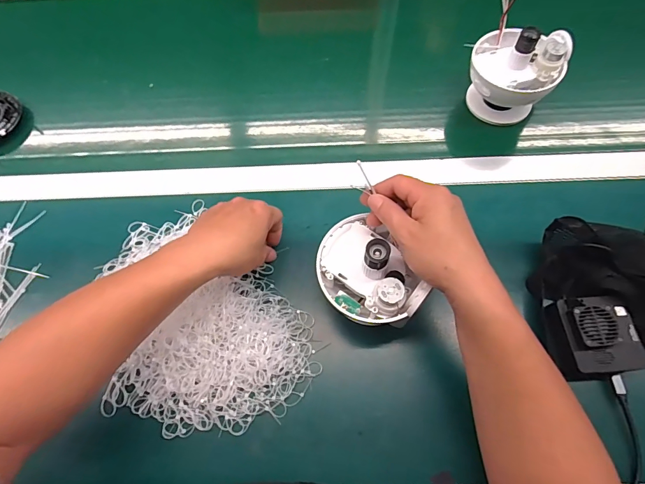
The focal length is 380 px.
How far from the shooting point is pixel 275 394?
0.403 meters

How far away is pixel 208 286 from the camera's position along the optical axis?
0.426 meters

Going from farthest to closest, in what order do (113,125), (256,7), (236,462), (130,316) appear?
(256,7) → (113,125) → (236,462) → (130,316)

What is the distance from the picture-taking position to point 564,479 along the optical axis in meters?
0.273

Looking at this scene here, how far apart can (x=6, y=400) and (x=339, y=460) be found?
29.1cm

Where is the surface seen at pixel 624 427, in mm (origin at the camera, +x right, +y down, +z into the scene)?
(305, 187, 379)

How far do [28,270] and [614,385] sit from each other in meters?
0.690

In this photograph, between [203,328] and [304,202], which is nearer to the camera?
[203,328]

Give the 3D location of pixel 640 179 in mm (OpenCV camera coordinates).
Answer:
(412, -80, 486)

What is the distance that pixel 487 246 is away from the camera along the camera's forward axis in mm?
465

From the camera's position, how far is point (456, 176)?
0.518 m

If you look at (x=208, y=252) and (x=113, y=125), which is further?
(x=113, y=125)

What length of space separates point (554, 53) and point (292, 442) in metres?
0.548

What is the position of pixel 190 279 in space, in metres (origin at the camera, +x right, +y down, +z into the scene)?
(-0.119, 0.034, 0.341)

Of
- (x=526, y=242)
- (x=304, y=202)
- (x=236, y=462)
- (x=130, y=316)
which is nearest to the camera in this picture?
(x=130, y=316)

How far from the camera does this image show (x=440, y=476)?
1.220 ft

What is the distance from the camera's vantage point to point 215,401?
39.8 cm

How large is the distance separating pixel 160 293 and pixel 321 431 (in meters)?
0.219

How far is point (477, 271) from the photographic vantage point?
0.299 meters

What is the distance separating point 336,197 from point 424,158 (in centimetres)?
16.0

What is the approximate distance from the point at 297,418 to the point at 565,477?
0.239 meters

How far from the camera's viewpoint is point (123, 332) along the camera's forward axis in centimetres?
31.5

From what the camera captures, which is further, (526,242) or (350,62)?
(350,62)
